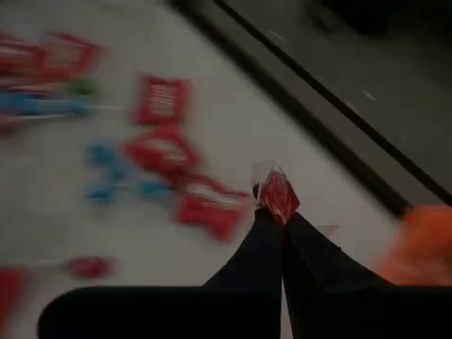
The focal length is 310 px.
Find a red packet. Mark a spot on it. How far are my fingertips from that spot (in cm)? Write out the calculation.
Where the fingertips would meet: at (282, 223), depth ≈ 10.9 cm
Red packet: at (165, 93), depth ≈ 41.7 cm
Forward = object depth - fingertip depth = 41.7 - 10.9 = 30.8 cm
Right of the fingertips ≈ -12.9 cm
Down from the fingertips ≈ -12.4 cm
Distance = sqrt(forward^2 + right^2 + down^2) = sqrt(30.8^2 + (-12.9)^2 + (-12.4)^2) = 35.6 cm
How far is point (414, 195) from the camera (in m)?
1.48
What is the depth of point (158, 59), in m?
0.47
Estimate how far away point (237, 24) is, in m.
2.01
